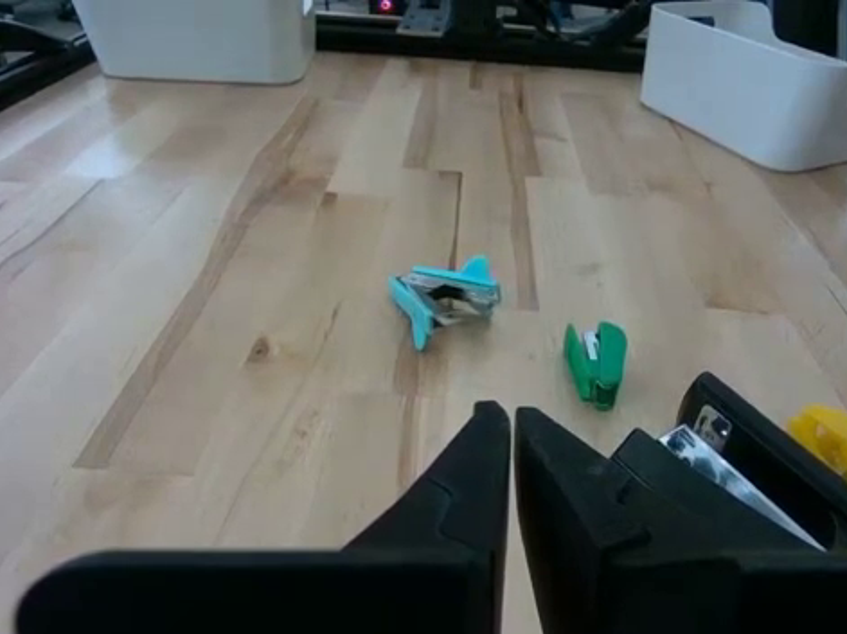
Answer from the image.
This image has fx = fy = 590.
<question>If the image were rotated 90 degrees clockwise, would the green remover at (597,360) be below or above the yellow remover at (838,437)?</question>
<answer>above</answer>
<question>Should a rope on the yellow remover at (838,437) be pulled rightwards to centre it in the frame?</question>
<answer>no</answer>
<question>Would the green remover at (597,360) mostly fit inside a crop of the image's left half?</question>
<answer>no</answer>
